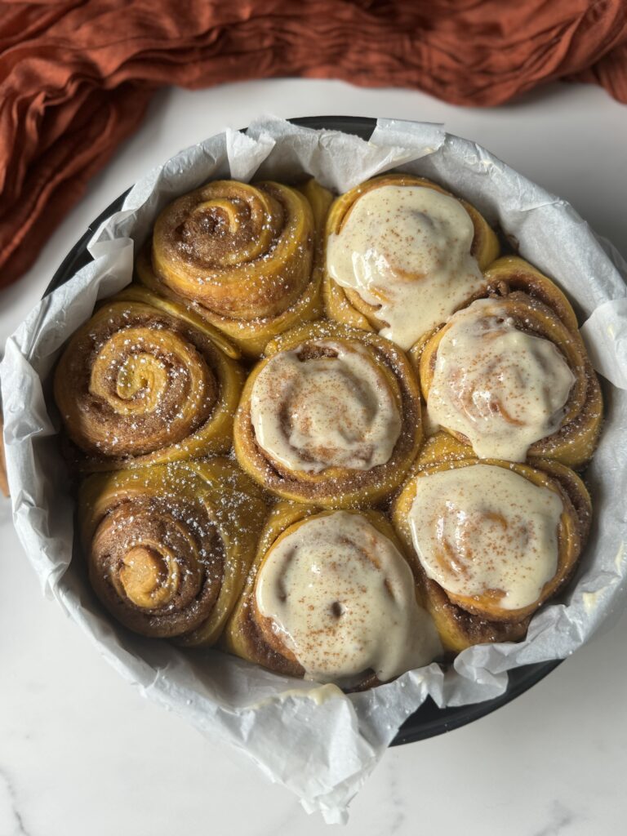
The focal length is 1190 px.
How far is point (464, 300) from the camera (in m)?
0.478
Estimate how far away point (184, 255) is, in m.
0.478
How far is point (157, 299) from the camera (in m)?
0.489
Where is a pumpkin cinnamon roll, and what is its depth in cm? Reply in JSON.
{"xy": [331, 600], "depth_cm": 45.5}
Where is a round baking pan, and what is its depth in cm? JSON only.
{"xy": [425, 713], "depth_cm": 45.8}
